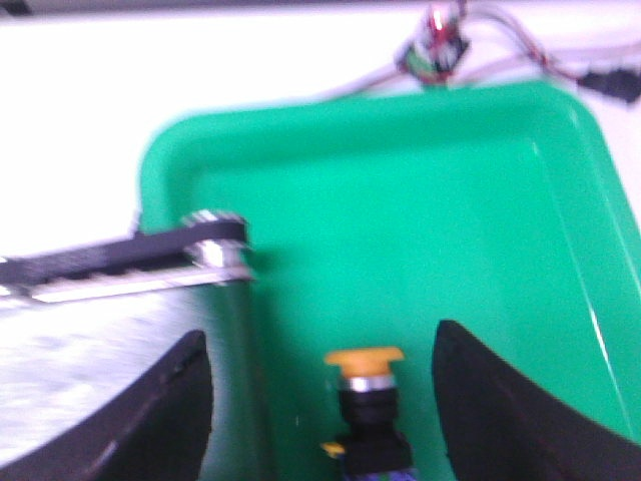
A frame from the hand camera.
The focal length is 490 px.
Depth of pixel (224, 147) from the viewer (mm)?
Close to 264 millimeters.
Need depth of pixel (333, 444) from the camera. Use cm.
Roughly 22.5 centimeters.
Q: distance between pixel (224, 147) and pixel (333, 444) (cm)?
roughly 15.7 centimeters
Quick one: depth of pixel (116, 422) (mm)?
Maybe 76 millimeters.
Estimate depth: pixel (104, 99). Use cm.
Estimated at 28.7 centimeters.
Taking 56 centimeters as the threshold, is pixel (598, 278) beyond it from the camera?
Nope
